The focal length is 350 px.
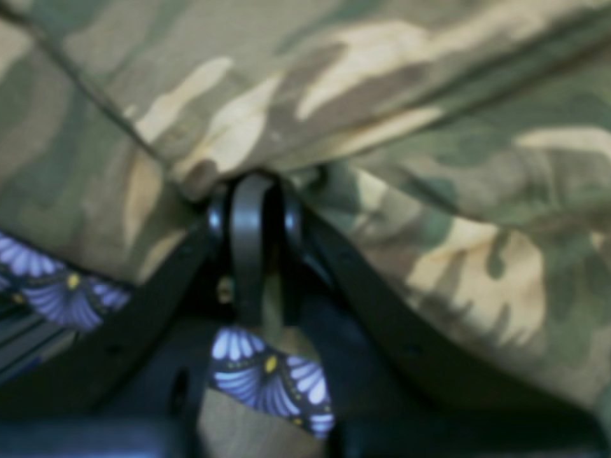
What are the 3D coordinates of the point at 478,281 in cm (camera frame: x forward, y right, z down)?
(11.8, 5.5, 1.7)

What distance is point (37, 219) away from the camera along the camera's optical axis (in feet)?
0.331

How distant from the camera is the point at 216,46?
9.8cm

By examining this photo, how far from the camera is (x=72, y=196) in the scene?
10.0 centimetres

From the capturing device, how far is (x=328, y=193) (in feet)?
0.346

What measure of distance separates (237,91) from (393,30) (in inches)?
1.85

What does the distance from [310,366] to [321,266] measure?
57 millimetres

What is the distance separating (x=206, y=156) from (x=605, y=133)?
0.119m

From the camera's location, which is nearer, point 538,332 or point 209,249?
point 209,249

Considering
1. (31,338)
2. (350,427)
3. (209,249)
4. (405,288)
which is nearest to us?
(350,427)

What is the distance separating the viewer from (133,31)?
96 mm

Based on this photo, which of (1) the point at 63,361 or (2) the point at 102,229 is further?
(2) the point at 102,229

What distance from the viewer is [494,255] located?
0.393 ft

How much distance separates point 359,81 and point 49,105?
0.313 feet

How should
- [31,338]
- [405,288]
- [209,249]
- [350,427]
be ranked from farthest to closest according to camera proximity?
[31,338] → [405,288] → [209,249] → [350,427]

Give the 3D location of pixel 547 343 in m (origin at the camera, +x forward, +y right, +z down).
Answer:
(0.124, 0.079, 0.038)

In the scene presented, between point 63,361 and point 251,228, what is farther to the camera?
point 251,228

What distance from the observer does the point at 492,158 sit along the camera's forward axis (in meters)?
0.113

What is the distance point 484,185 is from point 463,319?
43 millimetres

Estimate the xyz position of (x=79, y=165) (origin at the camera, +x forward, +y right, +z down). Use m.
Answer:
(0.101, -0.070, -0.020)

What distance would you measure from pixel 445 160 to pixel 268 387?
3.82 inches

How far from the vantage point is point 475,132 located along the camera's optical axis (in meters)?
0.112

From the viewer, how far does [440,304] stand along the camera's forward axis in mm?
116
